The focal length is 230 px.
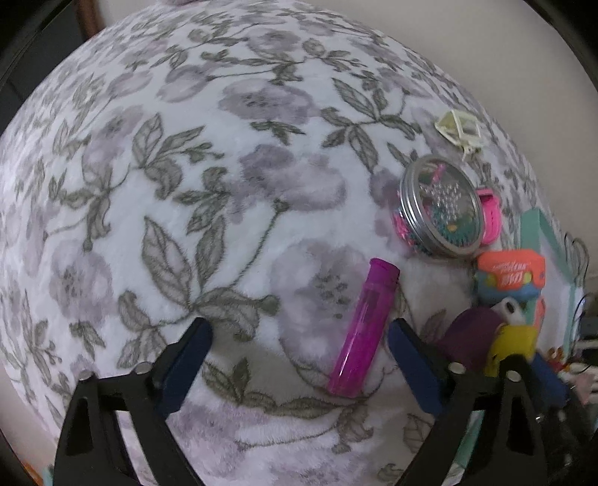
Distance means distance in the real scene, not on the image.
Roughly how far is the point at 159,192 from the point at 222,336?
9.3 centimetres

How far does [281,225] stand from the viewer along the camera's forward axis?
0.13m

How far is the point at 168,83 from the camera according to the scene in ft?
0.44

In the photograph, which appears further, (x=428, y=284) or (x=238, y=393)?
(x=428, y=284)

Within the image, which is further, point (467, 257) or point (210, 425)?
point (467, 257)

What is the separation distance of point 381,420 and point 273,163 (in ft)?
0.58

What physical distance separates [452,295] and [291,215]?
0.413 ft

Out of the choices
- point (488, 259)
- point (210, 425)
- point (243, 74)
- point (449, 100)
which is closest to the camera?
point (210, 425)

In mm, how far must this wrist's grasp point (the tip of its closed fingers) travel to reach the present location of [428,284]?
89

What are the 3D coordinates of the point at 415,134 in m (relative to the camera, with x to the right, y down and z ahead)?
(0.101, -0.107, 0.160)

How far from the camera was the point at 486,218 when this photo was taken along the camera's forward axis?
160 millimetres

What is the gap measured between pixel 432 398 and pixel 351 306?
0.07m

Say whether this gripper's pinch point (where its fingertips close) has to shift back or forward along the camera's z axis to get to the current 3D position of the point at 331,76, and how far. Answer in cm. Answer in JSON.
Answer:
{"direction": "forward", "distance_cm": 2.9}

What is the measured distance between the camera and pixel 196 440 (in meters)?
0.10

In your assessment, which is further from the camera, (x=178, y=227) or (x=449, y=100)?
(x=449, y=100)

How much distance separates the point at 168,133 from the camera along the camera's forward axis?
126mm

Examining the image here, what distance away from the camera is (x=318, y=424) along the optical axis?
108 mm

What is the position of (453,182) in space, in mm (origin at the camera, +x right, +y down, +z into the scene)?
(102, -49, 120)

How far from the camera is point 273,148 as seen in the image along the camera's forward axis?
0.14m

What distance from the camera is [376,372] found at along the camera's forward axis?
4.70 inches

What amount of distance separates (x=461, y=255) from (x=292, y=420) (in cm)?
13.7

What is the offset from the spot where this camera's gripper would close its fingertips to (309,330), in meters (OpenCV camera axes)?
(0.006, 0.004, -0.012)

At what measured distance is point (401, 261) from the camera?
0.13m

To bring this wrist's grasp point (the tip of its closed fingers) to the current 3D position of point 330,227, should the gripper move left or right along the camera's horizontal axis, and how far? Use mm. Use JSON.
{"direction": "right", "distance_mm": 19}

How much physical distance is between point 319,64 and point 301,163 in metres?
0.13

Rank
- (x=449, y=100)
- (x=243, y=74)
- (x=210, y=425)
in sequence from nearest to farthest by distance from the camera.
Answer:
1. (x=210, y=425)
2. (x=243, y=74)
3. (x=449, y=100)

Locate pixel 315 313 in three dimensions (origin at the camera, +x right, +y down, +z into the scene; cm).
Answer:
(0.9, 3.0, 12.0)
